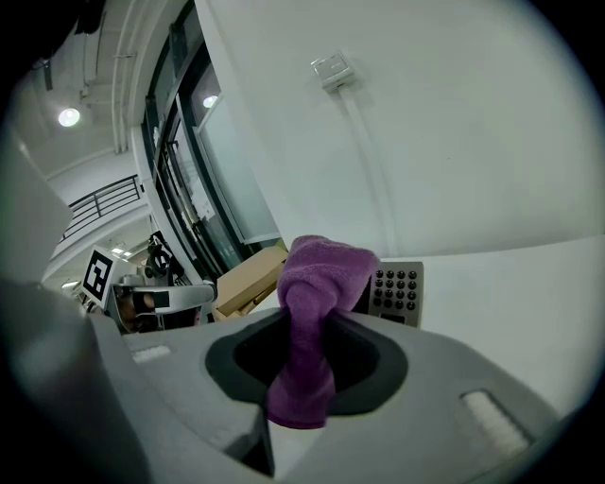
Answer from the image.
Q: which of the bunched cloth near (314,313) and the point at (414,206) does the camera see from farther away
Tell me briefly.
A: The point at (414,206), I'd say.
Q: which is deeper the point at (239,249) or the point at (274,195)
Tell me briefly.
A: Looks like the point at (239,249).
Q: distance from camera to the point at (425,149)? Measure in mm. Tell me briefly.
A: Estimated at 233 mm.
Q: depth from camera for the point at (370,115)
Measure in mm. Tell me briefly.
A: About 259 mm.
